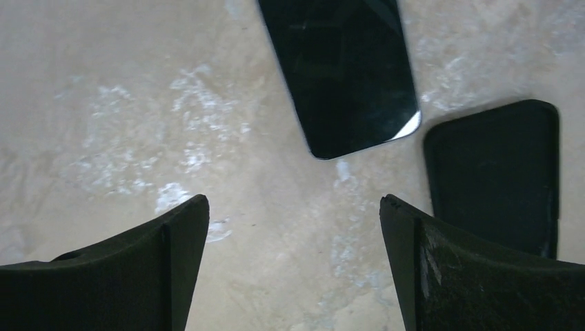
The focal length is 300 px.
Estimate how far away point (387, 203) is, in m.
0.140
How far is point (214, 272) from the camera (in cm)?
24.3
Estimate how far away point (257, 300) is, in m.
0.254
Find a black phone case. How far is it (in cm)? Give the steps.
Location: (492, 148)
Edges: (428, 179), (559, 179)
Size in the image = 559 - 428 = 131 px
Physical size ≈ 8.0 cm
Depth = focal length · physical size / size in the image = 300 · 8.0 / 131 = 18.3 cm
